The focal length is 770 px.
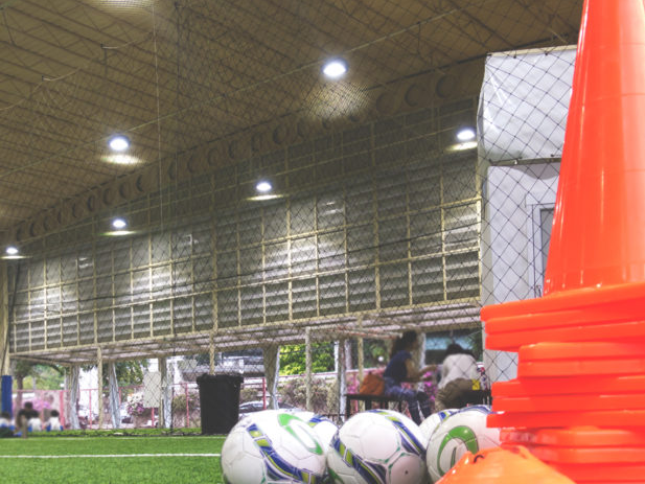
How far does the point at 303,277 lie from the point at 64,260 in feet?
35.1

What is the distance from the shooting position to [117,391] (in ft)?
91.7

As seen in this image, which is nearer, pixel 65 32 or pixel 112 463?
pixel 112 463

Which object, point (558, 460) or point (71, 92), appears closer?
point (558, 460)

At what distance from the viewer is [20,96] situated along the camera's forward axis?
19.2 metres

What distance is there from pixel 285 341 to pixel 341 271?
343cm

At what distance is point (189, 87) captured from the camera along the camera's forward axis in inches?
724

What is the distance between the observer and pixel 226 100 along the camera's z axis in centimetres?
1891

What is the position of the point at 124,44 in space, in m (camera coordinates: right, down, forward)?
(-4.34, -4.33, 16.85)

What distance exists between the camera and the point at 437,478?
9.53ft

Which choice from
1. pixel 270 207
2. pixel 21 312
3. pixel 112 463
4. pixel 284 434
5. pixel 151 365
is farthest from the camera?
pixel 151 365

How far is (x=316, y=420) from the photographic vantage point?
3.35m

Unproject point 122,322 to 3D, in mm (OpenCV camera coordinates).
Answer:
(-6547, 2637, 24891)

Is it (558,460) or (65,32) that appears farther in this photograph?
(65,32)

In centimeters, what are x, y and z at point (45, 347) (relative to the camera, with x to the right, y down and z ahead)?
(-999, 380, 2727)

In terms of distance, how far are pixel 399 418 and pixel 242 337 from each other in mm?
19841

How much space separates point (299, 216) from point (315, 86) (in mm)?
4086

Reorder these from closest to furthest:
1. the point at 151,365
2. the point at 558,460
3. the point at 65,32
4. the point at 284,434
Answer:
1. the point at 558,460
2. the point at 284,434
3. the point at 65,32
4. the point at 151,365

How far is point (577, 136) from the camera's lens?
2514 mm

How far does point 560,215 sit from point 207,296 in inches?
816

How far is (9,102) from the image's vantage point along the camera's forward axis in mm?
19459

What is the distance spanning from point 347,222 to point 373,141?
216 cm

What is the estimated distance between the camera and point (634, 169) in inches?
92.5
